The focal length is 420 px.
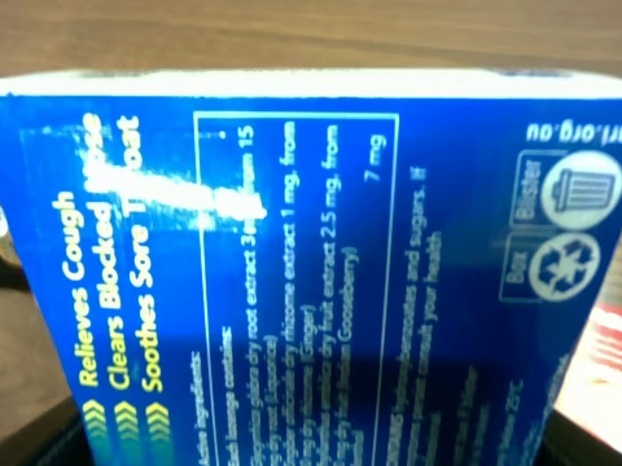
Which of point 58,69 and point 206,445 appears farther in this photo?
point 58,69

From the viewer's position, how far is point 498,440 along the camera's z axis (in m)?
0.061

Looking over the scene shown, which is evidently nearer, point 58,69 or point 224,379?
point 224,379

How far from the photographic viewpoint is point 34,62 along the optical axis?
1.522 ft

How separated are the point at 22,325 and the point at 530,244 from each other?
452mm

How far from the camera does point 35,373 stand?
367mm

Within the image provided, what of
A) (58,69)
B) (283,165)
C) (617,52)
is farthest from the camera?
(58,69)

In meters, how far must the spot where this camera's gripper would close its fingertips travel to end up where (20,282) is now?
0.369

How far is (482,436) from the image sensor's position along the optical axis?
61mm

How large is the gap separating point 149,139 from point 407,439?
0.054m

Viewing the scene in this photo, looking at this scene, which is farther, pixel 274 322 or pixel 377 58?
pixel 377 58

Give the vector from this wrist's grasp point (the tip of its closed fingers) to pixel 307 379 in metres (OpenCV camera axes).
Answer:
(0.002, -0.014, -0.037)

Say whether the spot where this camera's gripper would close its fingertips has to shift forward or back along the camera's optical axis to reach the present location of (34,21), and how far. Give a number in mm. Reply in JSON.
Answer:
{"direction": "forward", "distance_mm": 385}

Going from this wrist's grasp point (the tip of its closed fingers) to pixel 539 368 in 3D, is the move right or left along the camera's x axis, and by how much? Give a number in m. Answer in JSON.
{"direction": "right", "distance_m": 0.033}

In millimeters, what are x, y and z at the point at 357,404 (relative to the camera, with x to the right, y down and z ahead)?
(6, 24, 59)

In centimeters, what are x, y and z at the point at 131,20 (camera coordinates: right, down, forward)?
(-19.4, -23.0, 44.5)

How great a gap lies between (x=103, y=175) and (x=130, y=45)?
1.521ft

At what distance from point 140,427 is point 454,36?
0.383m

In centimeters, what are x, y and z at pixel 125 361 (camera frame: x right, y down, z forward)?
(-2.6, 1.8, 5.7)

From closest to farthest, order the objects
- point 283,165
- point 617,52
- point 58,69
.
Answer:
point 283,165, point 617,52, point 58,69

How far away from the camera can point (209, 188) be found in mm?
48

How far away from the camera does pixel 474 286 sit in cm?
5.2

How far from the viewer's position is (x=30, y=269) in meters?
0.053

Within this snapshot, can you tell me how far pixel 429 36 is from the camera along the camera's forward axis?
36.1 cm

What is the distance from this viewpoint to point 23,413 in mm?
361

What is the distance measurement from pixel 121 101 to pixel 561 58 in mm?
379
